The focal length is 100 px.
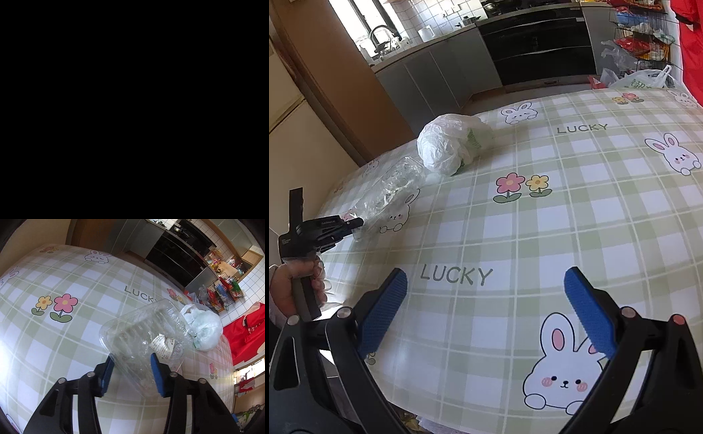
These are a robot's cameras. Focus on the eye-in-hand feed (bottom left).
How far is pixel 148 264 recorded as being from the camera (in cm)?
154.6

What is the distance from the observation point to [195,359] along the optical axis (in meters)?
0.207

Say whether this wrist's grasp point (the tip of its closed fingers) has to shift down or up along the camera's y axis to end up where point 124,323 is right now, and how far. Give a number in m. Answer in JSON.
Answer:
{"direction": "up", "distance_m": 0.044}

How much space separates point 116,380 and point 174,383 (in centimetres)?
7.8

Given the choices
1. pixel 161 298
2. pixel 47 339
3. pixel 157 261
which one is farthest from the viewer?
pixel 157 261

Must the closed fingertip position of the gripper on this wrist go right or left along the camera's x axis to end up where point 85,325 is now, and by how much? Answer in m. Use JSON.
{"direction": "left", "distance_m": 0.064}

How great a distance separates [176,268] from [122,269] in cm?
169.2

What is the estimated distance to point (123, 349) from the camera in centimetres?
14.1

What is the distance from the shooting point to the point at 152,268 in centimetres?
157.6

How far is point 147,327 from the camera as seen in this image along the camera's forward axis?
17.4 cm

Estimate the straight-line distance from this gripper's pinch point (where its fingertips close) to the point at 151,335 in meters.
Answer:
0.057

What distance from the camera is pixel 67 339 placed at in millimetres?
112

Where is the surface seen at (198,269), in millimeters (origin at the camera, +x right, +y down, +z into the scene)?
(1157, -1016, 1251)

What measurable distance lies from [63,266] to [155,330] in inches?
9.62

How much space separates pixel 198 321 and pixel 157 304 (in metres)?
0.102

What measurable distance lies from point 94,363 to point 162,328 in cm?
13.4

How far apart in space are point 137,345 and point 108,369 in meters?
0.070

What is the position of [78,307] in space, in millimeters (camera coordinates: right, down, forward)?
(-81, -34, 140)

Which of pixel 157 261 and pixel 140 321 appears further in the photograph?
pixel 157 261

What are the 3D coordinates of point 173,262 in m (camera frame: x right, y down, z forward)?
(0.709, -1.137, 1.363)

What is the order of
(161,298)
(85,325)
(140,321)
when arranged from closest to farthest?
(85,325)
(140,321)
(161,298)

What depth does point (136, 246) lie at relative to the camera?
4.316 ft

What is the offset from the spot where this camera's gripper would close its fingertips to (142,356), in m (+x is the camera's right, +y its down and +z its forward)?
(0.016, 0.006, 0.015)

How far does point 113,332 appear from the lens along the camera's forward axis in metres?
0.146

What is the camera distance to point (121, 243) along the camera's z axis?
3.100ft

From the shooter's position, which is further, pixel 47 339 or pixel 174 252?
pixel 174 252

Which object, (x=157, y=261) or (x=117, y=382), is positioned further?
(x=157, y=261)
